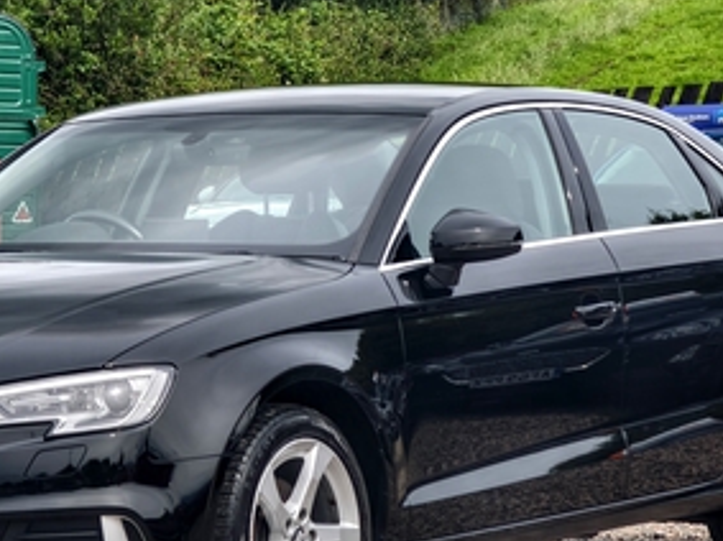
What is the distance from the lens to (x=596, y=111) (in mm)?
8747

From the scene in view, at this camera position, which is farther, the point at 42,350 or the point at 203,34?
the point at 203,34

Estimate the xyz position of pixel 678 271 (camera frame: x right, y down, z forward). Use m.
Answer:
(1.00, 0.00, 8.42)

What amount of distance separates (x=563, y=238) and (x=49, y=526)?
88.3 inches

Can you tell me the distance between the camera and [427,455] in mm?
7289

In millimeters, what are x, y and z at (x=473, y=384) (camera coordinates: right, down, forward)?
(317, 320, 7470)

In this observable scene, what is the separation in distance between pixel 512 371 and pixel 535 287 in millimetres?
299

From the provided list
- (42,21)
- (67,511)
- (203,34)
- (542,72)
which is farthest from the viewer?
(542,72)

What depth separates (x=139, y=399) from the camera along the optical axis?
21.3ft

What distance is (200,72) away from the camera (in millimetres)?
39780

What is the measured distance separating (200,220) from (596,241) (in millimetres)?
1319

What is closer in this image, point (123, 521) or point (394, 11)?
point (123, 521)

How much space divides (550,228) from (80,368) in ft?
6.81

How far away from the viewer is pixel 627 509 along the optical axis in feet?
26.8

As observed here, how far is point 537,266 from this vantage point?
7.85 meters

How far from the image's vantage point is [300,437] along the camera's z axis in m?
6.80

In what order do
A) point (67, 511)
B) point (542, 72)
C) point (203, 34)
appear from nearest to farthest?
1. point (67, 511)
2. point (203, 34)
3. point (542, 72)

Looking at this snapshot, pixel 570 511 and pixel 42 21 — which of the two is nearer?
pixel 570 511

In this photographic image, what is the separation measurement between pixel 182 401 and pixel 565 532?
6.04 ft

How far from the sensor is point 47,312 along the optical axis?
672 cm

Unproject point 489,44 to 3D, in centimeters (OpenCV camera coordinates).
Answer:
(293, -519, 6059)

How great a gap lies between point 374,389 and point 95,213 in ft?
3.92

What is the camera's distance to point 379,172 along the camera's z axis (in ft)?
25.1
